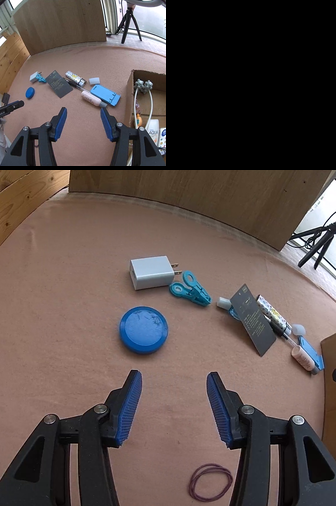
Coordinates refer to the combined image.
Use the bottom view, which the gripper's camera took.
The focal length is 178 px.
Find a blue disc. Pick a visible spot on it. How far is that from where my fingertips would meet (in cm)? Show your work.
Where the fingertips would meet: pixel (173, 374), depth ≈ 13.1 cm
Blue disc: pixel (144, 330), depth ≈ 17.4 cm
Forward = object depth - fingertip depth = 17.4 - 13.1 = 4.3 cm
Right of the fingertips ≈ -2.9 cm
Down from the fingertips ≈ -3.3 cm
Total distance = √(forward² + right² + down²) = √(4.3² + (-2.9)² + (-3.3)²) = 6.1 cm
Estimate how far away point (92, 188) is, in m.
0.271
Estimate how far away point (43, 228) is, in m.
0.206
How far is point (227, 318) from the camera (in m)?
0.226
